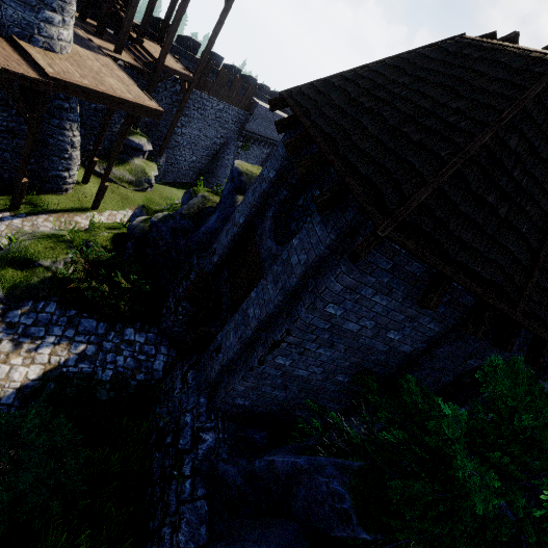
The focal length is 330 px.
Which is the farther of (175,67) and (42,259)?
(175,67)

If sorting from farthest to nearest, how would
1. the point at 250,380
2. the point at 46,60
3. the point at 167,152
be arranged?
1. the point at 167,152
2. the point at 46,60
3. the point at 250,380

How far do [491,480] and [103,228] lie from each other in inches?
528

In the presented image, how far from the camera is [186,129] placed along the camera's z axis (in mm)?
27647

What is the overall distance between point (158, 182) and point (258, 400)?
2435cm

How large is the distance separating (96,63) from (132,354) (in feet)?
44.6

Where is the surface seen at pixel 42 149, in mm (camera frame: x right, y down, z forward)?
(-10218, -5458, 15516)

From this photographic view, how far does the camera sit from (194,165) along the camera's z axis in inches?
1246

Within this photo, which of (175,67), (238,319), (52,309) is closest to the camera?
(238,319)

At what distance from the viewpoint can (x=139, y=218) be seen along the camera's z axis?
41.4 ft

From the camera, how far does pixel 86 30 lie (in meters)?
18.8

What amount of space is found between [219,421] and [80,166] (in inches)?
704

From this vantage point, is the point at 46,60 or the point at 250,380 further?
the point at 46,60

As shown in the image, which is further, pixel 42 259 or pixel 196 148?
pixel 196 148

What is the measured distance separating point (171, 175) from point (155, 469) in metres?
27.3

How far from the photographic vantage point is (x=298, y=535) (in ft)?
14.0

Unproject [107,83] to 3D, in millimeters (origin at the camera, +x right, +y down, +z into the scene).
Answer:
(-6893, -7874, 14689)

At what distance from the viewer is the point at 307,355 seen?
620 cm

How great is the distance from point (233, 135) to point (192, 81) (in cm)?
945

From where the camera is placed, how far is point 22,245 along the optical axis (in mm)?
10214

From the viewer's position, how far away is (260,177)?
927cm

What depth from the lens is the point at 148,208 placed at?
1420 centimetres

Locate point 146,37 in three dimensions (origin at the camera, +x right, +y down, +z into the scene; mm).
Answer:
(-8276, -15312, 23091)
